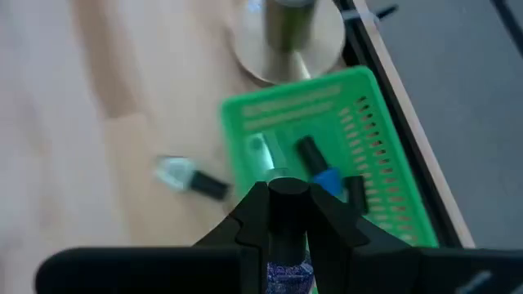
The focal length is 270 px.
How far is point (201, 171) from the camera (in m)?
0.215
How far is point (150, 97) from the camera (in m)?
0.234
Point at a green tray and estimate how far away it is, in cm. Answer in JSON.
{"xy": [329, 107], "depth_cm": 22.3}
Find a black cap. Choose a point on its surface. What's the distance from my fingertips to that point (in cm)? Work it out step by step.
Where the fingertips would meet: pixel (287, 193), depth: about 10.9 cm
Black cap: pixel (315, 162), depth: about 21.9 cm
Ahead = object depth - fingertip depth = 21.9 - 10.9 = 11.0 cm
Right of the fingertips: about 3.3 cm
Down from the fingertips: about -0.6 cm
Straight-line distance = sqrt(ahead^2 + right^2 + down^2) = sqrt(11.0^2 + 3.3^2 + (-0.6)^2) = 11.5 cm
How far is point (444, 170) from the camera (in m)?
1.198
